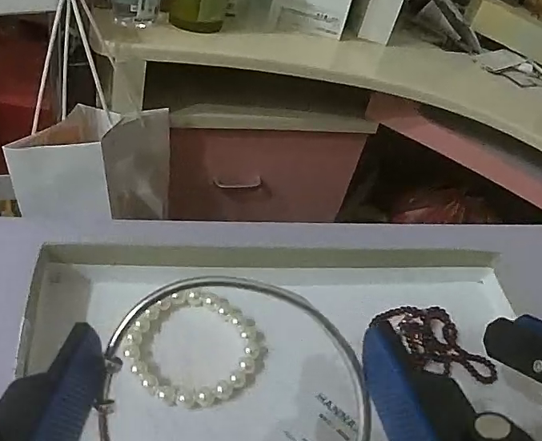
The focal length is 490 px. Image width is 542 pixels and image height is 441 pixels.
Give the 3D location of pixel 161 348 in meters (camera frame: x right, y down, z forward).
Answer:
(-0.055, 0.065, 0.241)

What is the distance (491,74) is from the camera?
755mm

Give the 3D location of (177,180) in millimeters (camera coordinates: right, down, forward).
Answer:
(-129, -56, 671)

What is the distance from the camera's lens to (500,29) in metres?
0.80

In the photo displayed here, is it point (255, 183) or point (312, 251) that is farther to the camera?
point (255, 183)

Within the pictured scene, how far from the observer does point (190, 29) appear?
569mm

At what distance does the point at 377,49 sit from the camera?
0.69 m

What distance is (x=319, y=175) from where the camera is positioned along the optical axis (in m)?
0.75

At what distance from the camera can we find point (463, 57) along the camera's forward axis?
781 mm

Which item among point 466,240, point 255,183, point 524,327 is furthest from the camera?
point 255,183

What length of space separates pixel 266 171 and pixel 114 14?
12.24 inches

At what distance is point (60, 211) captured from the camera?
52.2 centimetres

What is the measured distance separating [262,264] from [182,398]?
0.307 feet

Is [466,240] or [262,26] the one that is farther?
[262,26]

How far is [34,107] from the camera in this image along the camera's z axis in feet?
1.65

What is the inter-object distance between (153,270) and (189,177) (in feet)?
1.38

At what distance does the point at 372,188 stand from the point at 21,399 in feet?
3.23

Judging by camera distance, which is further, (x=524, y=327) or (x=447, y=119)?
(x=447, y=119)

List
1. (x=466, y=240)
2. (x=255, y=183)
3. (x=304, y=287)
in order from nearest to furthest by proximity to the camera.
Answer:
(x=304, y=287) → (x=466, y=240) → (x=255, y=183)

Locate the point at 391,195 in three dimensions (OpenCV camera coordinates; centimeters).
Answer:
(26.3, -5.4, 104.9)

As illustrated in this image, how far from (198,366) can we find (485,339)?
13.9cm

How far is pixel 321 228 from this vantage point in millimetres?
337

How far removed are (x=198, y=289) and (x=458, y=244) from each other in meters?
0.21
